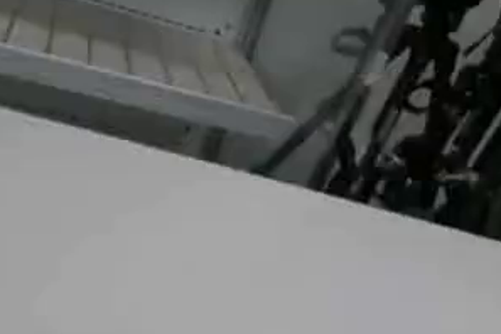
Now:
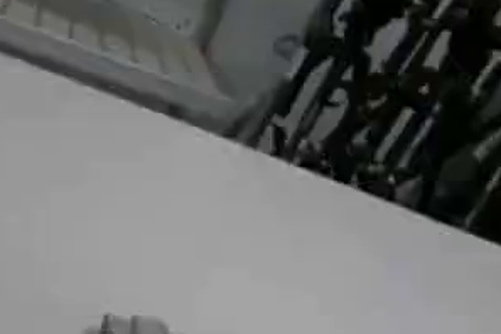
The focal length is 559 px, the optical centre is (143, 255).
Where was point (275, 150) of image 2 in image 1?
[340, 170]
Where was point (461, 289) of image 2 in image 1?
out of view
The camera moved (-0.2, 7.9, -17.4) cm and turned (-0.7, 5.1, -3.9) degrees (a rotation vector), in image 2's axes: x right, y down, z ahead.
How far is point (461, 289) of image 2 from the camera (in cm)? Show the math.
In image 1: out of view, so can't triangulate
Depth by eye ≈ 57.6 cm
